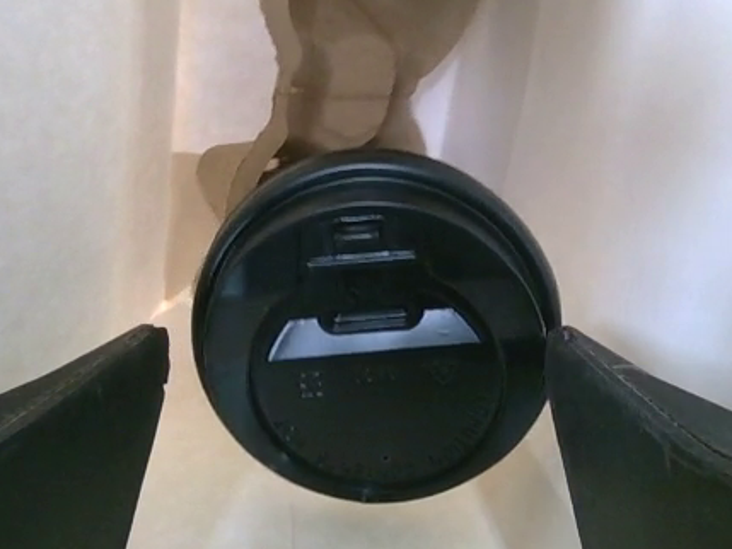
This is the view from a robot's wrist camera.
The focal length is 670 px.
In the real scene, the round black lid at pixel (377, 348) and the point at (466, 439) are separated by 3 centimeters, point to point.
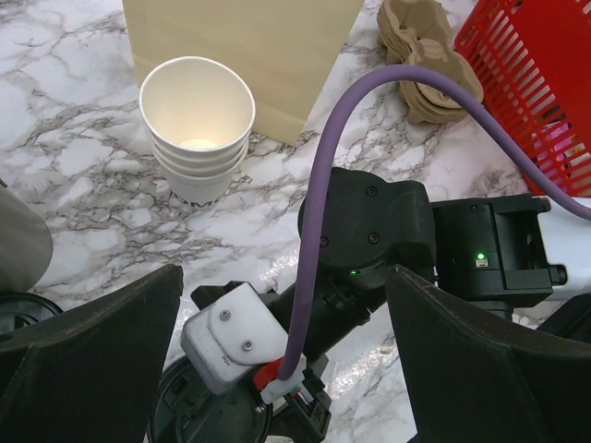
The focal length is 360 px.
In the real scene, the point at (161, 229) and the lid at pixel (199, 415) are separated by 22 centimeters, point to point.
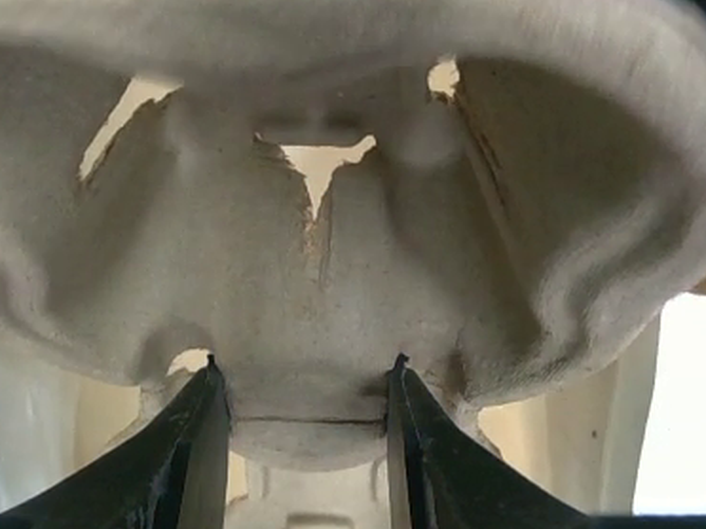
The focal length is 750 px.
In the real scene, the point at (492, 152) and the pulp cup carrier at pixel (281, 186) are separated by 4 centimeters, point to point.
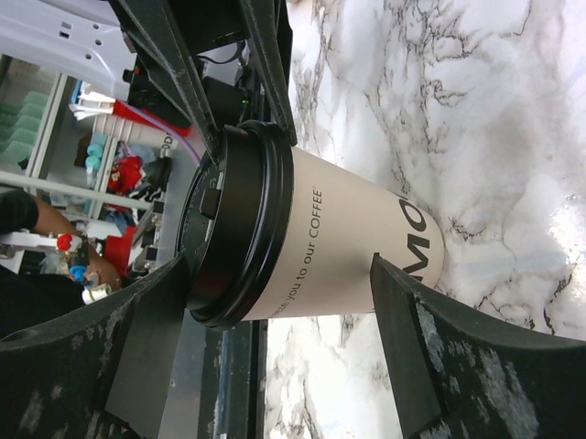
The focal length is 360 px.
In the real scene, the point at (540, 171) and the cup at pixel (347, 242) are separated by 9 centimeters, point to point.
